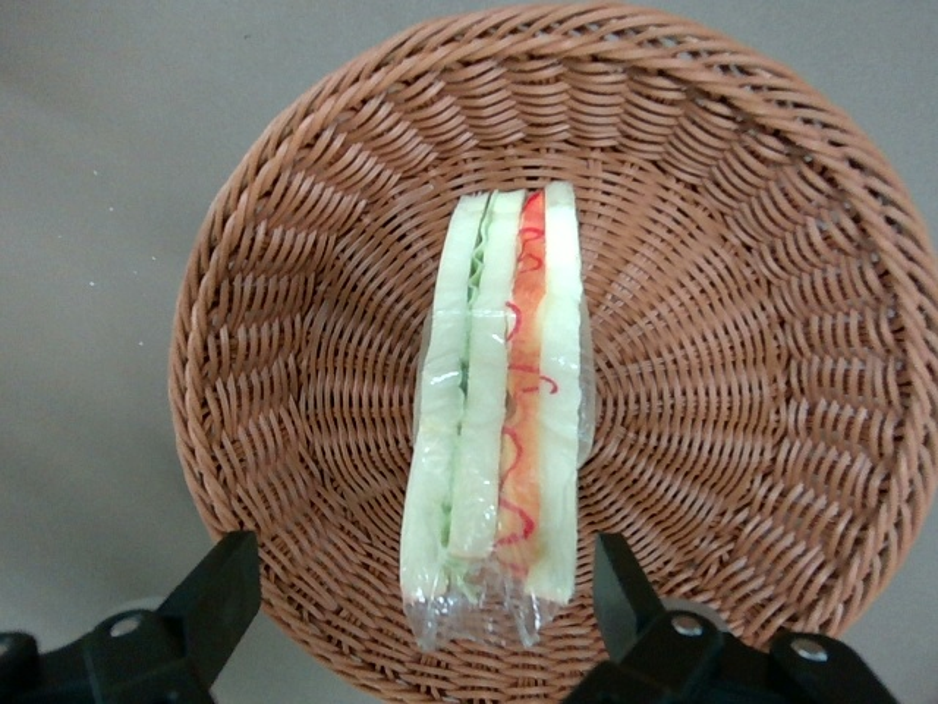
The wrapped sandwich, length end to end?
5.7 in
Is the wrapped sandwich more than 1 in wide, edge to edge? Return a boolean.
true
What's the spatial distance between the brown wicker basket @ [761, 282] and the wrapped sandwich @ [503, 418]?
5.7 in
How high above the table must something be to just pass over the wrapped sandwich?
5.2 in
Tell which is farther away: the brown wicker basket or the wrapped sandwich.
the brown wicker basket
